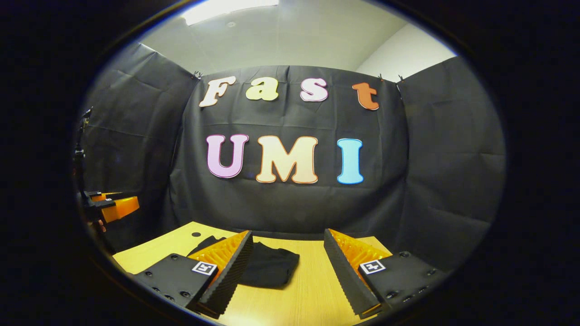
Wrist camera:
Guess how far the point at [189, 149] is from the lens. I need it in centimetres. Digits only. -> 88.5
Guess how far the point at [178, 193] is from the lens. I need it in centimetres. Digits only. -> 88.2
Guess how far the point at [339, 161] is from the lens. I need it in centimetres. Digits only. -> 83.7
